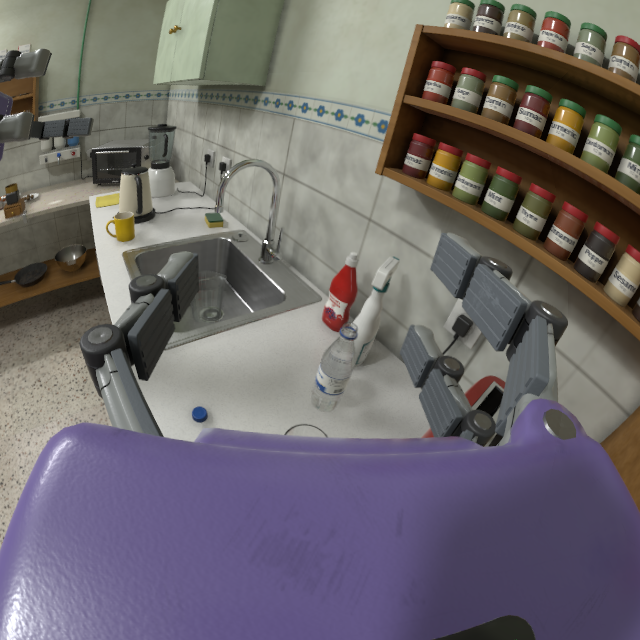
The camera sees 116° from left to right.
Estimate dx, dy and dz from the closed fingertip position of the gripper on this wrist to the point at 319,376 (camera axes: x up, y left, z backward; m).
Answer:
(-0.122, -0.002, -0.453)

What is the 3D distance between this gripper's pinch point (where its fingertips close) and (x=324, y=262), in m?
0.827

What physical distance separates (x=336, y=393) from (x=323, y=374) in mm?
52

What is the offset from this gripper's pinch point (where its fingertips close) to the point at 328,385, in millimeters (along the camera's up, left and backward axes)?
(-137, -19, -444)

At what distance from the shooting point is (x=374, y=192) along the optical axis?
73.7 centimetres

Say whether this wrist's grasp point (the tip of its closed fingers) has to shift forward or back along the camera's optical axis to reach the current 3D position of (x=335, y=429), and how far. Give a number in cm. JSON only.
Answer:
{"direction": "forward", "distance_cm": 47.1}

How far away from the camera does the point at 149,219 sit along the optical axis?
1.170m

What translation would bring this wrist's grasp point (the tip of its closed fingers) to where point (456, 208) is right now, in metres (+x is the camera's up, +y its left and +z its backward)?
(0.182, -0.242, -0.349)

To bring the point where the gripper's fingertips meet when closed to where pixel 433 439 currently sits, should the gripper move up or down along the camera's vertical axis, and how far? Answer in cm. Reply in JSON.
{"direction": "down", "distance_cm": 3.2}

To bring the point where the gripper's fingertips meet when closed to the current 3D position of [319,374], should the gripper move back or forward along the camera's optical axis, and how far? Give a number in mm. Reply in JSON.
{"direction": "forward", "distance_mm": 452}

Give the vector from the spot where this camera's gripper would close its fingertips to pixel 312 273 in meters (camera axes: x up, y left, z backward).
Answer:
(0.137, 0.021, -0.870)

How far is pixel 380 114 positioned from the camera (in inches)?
25.33

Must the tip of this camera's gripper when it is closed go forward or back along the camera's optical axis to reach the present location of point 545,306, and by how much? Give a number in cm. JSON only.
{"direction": "back", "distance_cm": 6.2}

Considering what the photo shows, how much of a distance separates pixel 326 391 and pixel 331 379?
0.122 feet

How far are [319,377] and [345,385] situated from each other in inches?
2.08

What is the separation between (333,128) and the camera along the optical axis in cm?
76.7

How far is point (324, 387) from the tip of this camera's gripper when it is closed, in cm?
47.4

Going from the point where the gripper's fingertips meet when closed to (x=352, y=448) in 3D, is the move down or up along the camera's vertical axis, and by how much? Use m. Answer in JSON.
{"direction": "down", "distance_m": 0.031}

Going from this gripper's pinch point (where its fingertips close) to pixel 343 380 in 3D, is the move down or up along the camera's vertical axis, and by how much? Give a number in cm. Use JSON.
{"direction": "down", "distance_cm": 12.6}

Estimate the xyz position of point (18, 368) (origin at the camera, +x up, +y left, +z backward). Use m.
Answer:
(-0.309, 1.918, -1.344)
